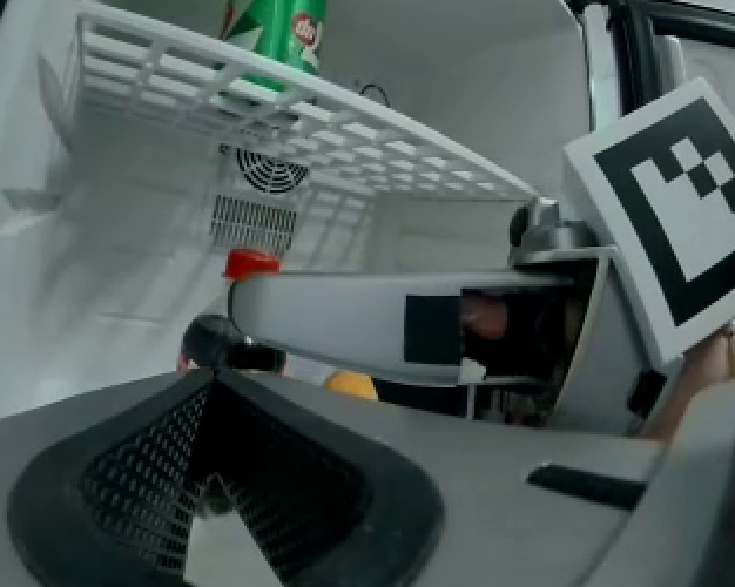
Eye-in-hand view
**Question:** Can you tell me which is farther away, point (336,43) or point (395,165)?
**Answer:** Farther: point (336,43)

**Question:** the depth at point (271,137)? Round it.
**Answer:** The camera is 23 centimeters from point (271,137).

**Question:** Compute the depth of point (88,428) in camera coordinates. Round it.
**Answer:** It's roughly 6 centimeters from the lens.

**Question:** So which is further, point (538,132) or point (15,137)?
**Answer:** The more distant is point (538,132).

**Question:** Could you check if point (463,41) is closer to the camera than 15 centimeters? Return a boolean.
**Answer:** false

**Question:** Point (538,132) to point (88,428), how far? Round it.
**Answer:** Looks like 38 centimeters.

